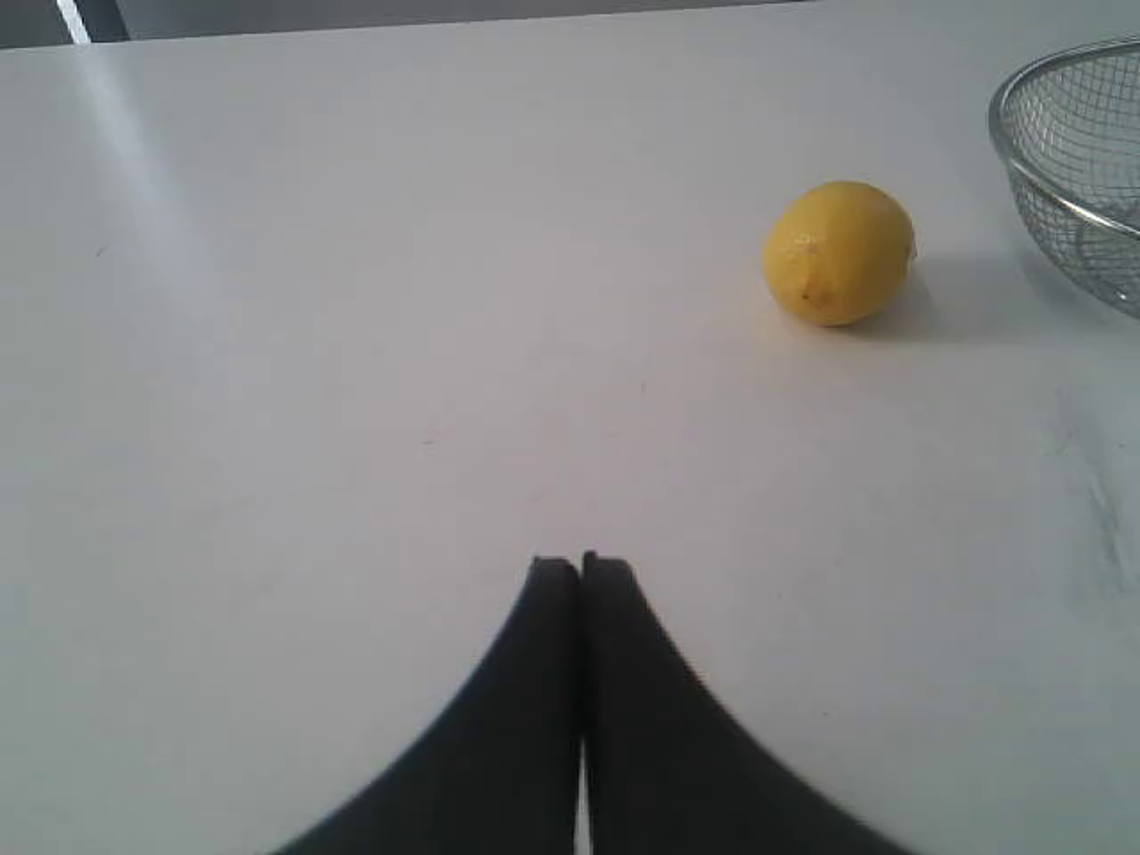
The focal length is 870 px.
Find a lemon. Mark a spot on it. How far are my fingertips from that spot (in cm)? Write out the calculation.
Where the fingertips would meet: pixel (579, 621), depth ≈ 12.0 cm
Lemon: pixel (839, 252), depth ≈ 33.6 cm
Forward = object depth − fingertip depth = 33.6 − 12.0 = 21.6 cm
Right of the fingertips ≈ 10.3 cm
Down from the fingertips ≈ -8.4 cm
Distance = √(forward² + right² + down²) = √(21.6² + 10.3² + (-8.4)²) = 25.4 cm
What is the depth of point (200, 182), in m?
0.489
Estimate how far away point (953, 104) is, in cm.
52.7
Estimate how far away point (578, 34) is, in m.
0.641
